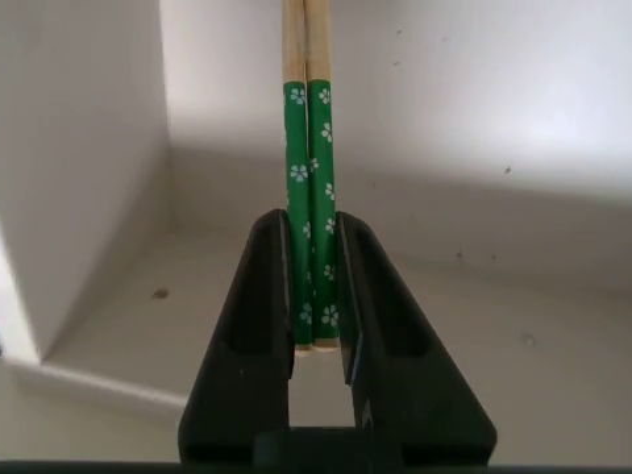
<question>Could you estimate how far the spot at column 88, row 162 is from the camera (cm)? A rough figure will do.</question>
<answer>approx. 20 centimetres</answer>
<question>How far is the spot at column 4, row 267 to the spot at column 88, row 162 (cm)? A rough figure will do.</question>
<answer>approx. 6 centimetres</answer>
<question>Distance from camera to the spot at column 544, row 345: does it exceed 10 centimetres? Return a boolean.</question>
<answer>true</answer>
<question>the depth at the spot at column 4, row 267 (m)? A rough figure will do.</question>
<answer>approx. 0.16 metres</answer>
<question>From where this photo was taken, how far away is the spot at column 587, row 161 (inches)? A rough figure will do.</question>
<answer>approx. 10 inches</answer>
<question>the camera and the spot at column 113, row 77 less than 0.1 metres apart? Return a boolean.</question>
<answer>false</answer>
